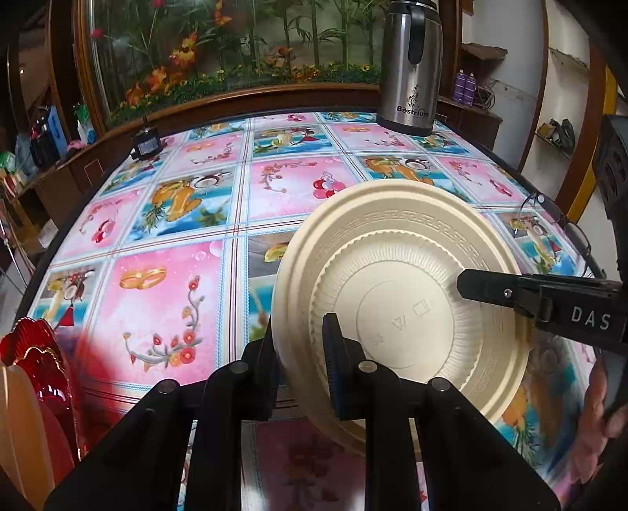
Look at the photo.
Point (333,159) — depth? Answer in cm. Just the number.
31.3
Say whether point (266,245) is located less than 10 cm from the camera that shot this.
no
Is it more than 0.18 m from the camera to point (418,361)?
no
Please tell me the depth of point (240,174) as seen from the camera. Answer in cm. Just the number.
29.3
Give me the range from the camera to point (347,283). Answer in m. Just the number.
0.146
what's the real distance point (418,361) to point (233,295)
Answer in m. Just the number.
0.135
